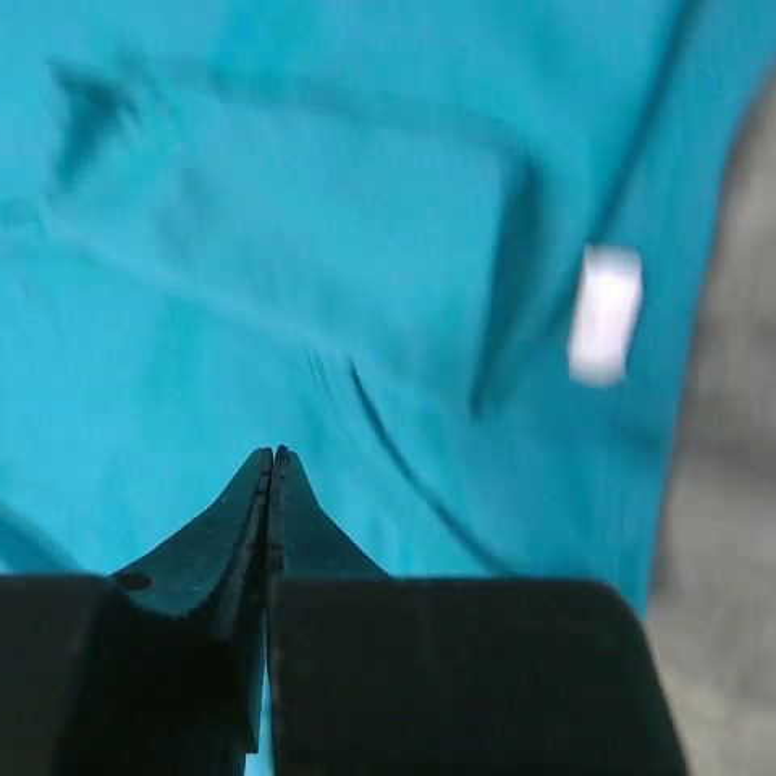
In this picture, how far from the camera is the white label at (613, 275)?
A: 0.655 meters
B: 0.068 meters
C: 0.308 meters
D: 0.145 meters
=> D
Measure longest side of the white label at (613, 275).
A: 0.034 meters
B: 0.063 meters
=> A
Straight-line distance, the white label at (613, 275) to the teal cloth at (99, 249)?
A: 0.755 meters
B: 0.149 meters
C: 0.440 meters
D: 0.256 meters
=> B
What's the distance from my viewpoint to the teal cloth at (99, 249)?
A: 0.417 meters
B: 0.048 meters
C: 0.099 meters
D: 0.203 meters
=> D
